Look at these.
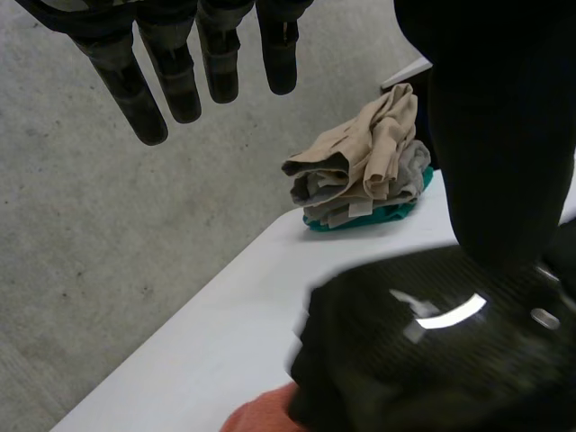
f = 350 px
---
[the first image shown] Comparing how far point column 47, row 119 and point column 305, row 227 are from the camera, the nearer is point column 47, row 119.
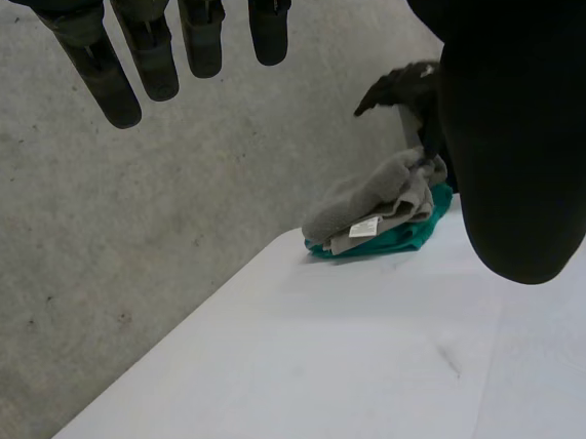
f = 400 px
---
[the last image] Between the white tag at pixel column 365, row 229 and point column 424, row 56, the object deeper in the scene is point column 424, row 56.
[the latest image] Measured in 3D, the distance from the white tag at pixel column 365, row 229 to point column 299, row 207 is 474 mm.
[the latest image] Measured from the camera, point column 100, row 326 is 630 mm away.
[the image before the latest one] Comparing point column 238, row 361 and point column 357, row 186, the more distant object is point column 357, row 186.
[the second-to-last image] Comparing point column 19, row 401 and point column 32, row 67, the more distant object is point column 32, row 67.
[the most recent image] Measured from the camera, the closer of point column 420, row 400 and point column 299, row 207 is point column 420, row 400.
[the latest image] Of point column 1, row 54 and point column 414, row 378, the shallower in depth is point column 414, row 378.
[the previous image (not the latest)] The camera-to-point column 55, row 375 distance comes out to 538 mm.
